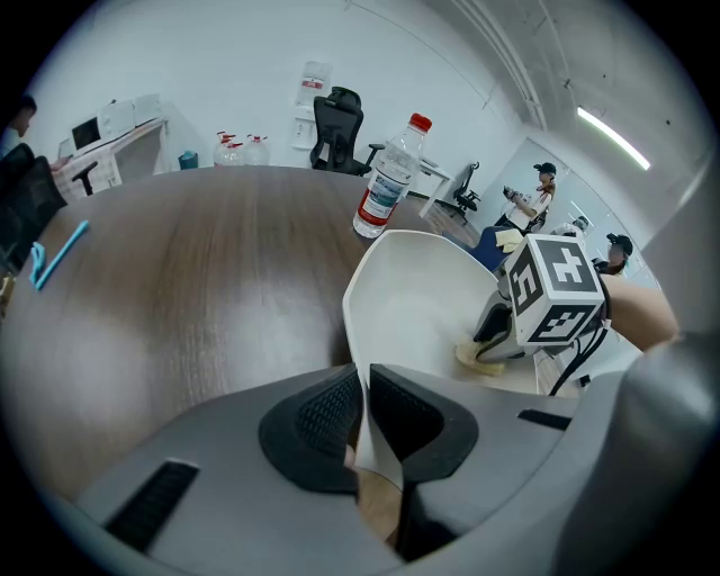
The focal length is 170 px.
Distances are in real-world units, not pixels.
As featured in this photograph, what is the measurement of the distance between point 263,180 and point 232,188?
3.07 inches

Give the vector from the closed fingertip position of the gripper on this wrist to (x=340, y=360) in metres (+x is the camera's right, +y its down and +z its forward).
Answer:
(-0.033, 0.031, 0.072)

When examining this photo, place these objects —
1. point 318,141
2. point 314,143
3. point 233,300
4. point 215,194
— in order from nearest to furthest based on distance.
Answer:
1. point 233,300
2. point 215,194
3. point 318,141
4. point 314,143

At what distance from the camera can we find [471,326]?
0.263m

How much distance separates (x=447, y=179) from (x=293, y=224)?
2438 mm

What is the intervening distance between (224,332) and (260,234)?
16.1 cm

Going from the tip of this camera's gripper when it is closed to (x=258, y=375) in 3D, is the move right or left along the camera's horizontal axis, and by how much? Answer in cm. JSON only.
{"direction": "left", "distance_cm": 11.1}

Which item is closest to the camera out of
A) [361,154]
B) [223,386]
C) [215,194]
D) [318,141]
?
[223,386]

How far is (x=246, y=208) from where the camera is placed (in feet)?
0.865

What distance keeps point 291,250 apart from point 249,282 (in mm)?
82

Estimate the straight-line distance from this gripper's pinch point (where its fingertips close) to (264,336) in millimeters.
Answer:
127

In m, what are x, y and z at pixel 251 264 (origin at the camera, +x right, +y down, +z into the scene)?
(-0.151, -0.028, 0.208)

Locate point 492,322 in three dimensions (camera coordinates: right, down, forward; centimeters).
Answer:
(19.6, 5.6, 21.8)

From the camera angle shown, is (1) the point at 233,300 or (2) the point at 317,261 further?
(2) the point at 317,261

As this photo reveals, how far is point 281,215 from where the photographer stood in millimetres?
283

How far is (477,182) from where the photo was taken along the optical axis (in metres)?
3.391

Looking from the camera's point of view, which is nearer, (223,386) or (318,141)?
(223,386)

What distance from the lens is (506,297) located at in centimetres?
18.2

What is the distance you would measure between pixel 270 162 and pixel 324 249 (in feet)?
7.096

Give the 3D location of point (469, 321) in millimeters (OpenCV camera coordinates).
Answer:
(189, 63, 268)

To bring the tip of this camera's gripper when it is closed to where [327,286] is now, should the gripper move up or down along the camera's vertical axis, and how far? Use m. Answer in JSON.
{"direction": "up", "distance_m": 0.052}

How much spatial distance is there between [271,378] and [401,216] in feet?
1.514

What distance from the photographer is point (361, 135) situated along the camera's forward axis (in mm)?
1891

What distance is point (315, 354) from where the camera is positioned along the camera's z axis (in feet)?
0.578

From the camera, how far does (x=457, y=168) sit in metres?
2.908

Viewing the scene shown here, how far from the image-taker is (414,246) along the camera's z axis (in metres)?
0.232

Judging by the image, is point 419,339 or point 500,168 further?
point 500,168
